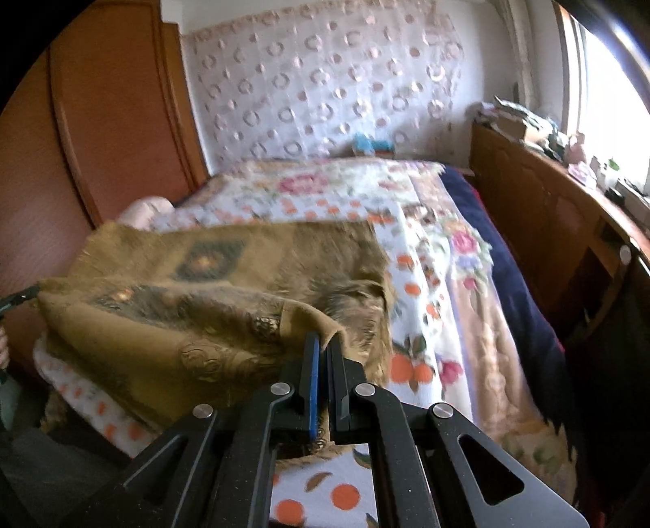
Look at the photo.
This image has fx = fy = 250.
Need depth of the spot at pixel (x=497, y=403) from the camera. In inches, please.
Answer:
14.7 inches
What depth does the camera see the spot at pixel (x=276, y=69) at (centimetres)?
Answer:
147.5 centimetres
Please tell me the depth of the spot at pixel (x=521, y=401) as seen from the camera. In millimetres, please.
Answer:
358 millimetres
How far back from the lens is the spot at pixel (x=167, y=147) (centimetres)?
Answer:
103.9 centimetres
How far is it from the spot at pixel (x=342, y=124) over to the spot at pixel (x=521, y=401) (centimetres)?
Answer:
209.0 centimetres
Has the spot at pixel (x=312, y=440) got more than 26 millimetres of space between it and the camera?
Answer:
yep
